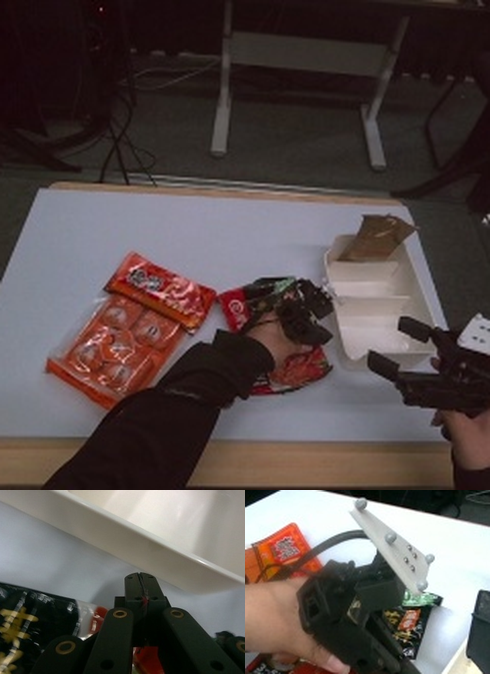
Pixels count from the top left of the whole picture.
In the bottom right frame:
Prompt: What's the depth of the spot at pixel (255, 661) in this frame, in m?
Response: 0.284 metres

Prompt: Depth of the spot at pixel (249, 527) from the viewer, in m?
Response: 0.601 metres

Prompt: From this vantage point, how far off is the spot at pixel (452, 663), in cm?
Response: 25.5 centimetres

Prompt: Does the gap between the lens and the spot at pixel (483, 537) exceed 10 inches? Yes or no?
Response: yes

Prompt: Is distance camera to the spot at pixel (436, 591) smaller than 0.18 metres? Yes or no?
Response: no

